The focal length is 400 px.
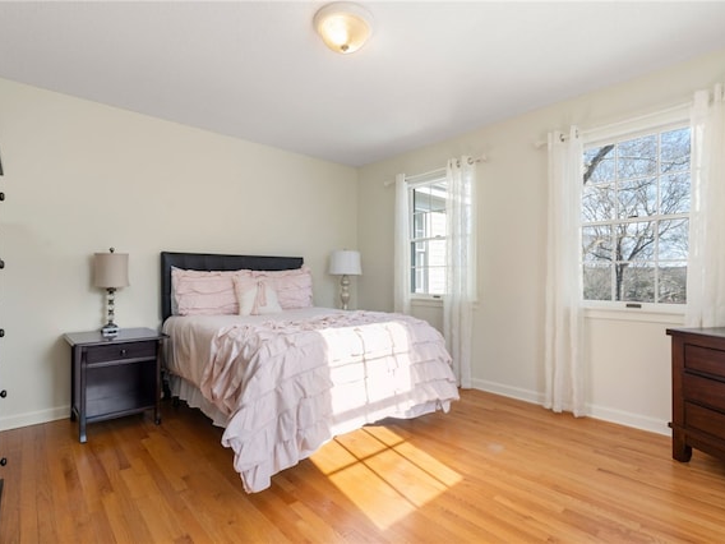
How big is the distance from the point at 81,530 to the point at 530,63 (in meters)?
3.55

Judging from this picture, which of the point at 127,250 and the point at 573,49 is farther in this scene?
the point at 127,250

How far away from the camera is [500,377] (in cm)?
367

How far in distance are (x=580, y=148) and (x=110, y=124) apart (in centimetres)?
381

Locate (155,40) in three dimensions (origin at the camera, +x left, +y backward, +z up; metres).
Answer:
(1.24, -2.39, 1.38)

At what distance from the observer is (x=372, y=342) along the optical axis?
2.62 meters

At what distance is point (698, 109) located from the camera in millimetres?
2540

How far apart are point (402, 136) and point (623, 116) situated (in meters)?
1.90

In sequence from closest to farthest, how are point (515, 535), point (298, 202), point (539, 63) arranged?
point (515, 535) < point (539, 63) < point (298, 202)

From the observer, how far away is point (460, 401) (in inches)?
137

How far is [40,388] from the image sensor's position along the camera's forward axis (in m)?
2.99

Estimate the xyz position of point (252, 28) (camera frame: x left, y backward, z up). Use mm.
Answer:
(630, -2283, 1388)

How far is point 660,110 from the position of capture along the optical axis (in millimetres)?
2747

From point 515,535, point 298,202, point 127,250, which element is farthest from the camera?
point 298,202

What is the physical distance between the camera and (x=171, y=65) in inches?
105

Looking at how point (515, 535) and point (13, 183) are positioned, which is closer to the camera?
point (515, 535)

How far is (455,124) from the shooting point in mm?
3761

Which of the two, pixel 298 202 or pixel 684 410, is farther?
pixel 298 202

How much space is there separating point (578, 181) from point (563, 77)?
0.79 m

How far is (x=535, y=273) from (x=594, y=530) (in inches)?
82.3

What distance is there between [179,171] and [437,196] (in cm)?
263

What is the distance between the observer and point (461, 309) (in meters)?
3.89

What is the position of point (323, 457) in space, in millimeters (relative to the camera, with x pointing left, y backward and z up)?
(236, -2428, -1128)
